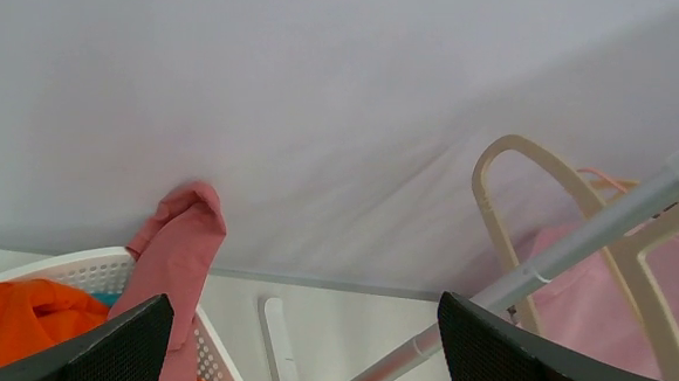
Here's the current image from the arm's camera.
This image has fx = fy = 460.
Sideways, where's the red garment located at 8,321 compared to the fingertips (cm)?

27.3 cm left

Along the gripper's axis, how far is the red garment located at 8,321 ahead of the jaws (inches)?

5.3 in

